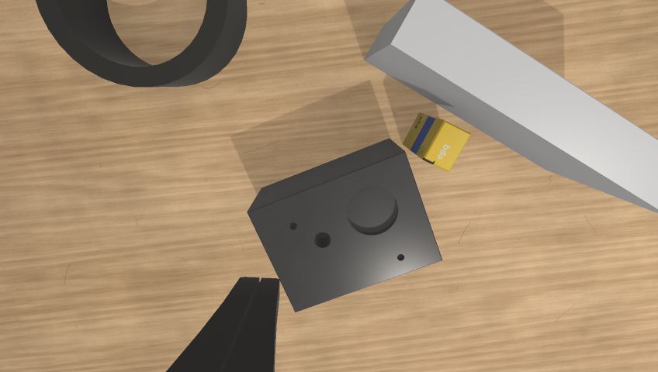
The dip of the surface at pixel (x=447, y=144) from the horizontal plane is 0 deg.
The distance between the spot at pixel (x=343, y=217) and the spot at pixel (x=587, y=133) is 12.2 centimetres.
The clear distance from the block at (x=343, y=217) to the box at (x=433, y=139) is 0.7 centimetres.
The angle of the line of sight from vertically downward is 15 deg.
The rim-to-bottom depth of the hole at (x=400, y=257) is 0.4 centimetres.
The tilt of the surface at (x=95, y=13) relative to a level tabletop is 90 deg.
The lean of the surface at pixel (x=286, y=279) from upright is 90 deg.
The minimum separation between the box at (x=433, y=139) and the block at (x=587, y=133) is 0.9 centimetres.
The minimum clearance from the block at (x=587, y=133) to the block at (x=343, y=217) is 3.5 centimetres.
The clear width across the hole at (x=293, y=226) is 0.4 centimetres.
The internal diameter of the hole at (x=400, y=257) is 0.4 centimetres.
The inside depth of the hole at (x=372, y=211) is 0.4 centimetres.
